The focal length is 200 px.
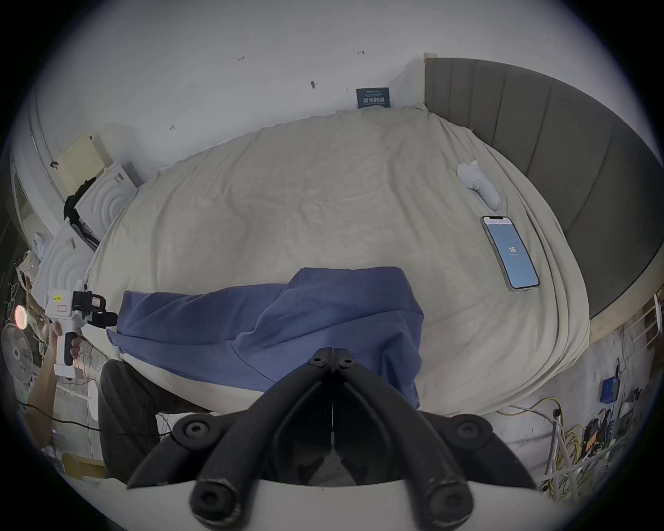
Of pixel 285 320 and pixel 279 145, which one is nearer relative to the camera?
pixel 285 320

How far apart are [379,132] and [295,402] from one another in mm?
668

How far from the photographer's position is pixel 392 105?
32.18 inches

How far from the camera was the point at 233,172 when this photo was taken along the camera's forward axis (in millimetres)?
529

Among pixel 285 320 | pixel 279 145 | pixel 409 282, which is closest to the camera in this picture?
pixel 285 320

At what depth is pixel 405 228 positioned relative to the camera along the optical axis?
29.4 centimetres

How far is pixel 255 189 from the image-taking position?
0.436m

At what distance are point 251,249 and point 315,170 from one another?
24.6 cm

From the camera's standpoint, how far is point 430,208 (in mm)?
306

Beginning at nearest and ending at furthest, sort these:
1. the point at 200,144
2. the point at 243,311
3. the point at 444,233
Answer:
the point at 243,311
the point at 444,233
the point at 200,144

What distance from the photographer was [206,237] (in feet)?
1.223

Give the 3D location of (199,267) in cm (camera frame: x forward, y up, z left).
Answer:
(32.9, -0.4, 26.0)

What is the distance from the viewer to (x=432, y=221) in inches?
11.50

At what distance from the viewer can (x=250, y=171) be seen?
0.501m

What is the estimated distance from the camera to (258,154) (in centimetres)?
57.7

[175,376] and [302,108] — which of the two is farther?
[302,108]

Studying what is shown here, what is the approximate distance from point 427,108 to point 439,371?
42.51 inches

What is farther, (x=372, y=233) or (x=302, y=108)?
(x=302, y=108)

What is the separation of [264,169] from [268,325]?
1.531ft

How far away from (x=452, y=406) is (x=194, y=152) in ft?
5.517

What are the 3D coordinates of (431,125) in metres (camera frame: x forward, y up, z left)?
(0.510, 0.487, -0.344)

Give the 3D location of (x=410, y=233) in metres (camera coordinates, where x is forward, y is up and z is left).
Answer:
(0.287, 0.050, -0.122)

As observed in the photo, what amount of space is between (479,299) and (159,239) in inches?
28.58
